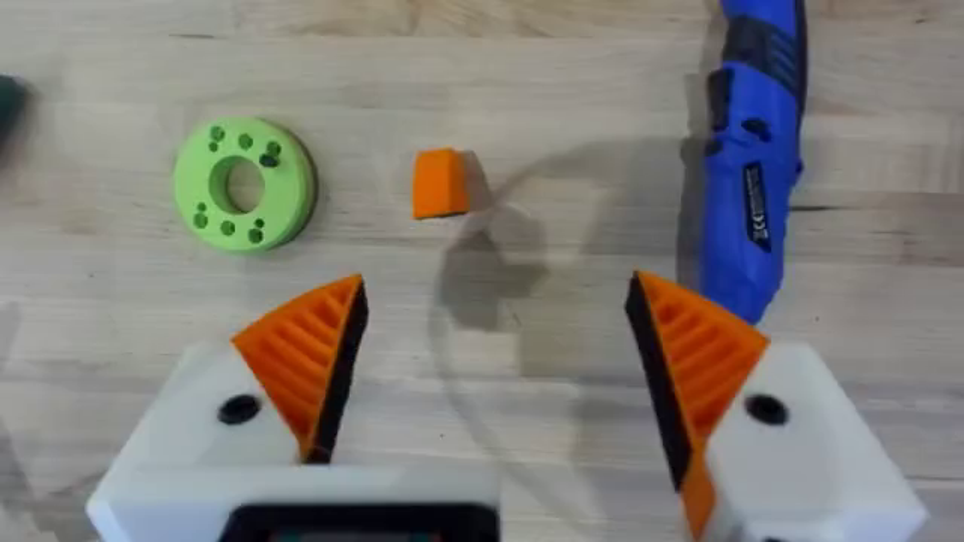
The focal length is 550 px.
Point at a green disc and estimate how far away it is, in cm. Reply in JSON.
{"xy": [232, 140], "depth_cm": 35.3}
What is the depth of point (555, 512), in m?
0.383
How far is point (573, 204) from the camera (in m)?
0.361
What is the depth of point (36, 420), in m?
0.409
